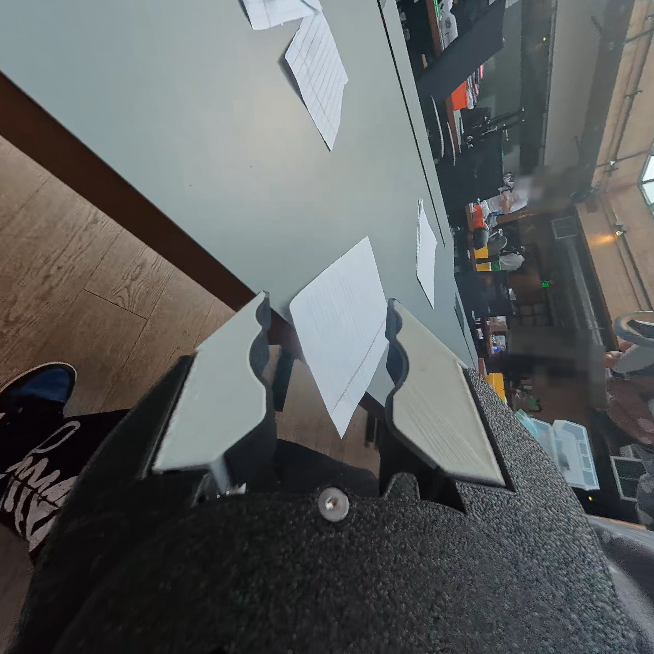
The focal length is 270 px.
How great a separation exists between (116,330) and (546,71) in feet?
25.052

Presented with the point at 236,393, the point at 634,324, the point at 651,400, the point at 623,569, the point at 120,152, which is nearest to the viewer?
the point at 236,393

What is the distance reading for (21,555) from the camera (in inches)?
22.67

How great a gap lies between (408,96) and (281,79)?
50.8cm

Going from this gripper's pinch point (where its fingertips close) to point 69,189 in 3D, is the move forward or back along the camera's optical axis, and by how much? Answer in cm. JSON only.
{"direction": "forward", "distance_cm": 53.6}

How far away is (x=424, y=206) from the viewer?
61.3 cm

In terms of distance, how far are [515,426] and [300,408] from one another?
1338mm

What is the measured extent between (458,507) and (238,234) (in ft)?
0.506

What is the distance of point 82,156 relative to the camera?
10.2cm

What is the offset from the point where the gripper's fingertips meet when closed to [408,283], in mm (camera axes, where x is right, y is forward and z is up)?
(135, 300, 57)

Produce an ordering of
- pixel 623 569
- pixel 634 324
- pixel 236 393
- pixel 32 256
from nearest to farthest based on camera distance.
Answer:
1. pixel 236 393
2. pixel 623 569
3. pixel 634 324
4. pixel 32 256

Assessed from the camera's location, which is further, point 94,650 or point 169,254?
point 169,254

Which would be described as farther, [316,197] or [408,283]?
[408,283]

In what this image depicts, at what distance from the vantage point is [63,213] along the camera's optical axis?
2.214ft

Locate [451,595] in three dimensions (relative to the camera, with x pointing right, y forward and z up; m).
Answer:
(0.019, 0.041, -0.040)

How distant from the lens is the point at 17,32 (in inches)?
3.38

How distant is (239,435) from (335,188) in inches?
9.79

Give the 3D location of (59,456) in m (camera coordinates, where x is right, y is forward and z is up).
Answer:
(-0.352, 0.361, -0.171)

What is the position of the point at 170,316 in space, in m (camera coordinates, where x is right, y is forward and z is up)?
(-0.496, 0.871, 0.034)

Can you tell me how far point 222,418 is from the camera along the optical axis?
72 millimetres

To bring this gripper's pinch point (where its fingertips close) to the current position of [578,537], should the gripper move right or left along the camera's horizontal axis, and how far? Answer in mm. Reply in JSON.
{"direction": "right", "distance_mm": 46}

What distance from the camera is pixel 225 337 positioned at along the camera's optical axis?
103 millimetres

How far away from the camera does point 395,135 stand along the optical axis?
457 mm

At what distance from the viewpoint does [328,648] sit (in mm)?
37

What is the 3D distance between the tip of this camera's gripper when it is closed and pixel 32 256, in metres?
0.829

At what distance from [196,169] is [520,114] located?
8.438ft

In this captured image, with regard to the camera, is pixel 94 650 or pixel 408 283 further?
pixel 408 283
